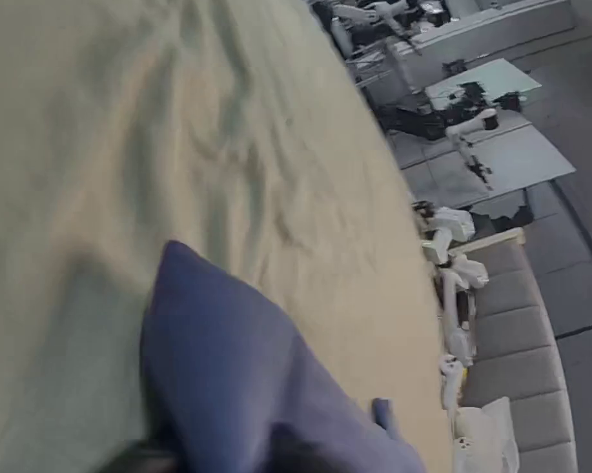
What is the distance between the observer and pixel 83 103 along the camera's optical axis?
0.350ft

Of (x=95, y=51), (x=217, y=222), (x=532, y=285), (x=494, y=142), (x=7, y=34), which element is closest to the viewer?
(x=7, y=34)

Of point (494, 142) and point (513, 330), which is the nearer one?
point (513, 330)

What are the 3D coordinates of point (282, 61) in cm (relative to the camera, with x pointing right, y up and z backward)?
(-0.8, 17.8, -34.8)

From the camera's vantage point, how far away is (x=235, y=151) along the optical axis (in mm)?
193

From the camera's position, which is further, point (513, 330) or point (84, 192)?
point (513, 330)

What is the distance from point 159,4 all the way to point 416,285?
63.1 cm

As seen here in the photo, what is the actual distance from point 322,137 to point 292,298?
22.7cm

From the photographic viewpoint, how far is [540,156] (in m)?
2.83

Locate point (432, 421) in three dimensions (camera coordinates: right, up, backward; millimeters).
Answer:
(231, -289, -522)

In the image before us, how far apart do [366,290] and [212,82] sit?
0.761 feet

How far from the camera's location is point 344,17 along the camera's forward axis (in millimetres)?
3522

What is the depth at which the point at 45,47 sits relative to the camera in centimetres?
9.7

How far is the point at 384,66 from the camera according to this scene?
4102 millimetres

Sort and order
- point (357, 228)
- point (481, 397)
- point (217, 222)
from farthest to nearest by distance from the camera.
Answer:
point (481, 397), point (357, 228), point (217, 222)

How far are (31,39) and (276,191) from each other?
15.8cm

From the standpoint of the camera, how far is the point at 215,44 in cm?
21.8

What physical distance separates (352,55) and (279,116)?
407.6cm

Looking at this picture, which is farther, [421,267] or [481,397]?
[481,397]

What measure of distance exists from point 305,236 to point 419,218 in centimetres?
103.1

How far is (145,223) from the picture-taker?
0.12 m

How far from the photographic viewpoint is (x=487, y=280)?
1204 mm

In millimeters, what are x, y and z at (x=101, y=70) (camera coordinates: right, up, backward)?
(-72, 67, -119)
